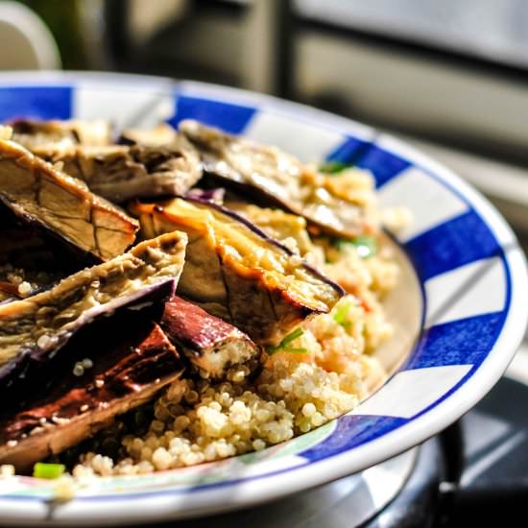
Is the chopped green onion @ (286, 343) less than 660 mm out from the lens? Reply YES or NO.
YES.
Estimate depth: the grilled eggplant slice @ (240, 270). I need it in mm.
410 mm.
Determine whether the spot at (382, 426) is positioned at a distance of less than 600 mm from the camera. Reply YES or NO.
YES.
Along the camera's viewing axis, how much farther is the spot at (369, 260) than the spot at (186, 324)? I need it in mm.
107 mm.
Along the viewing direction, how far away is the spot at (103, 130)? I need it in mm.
498 mm.
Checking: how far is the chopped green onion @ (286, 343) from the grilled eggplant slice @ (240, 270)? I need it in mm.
28 mm.
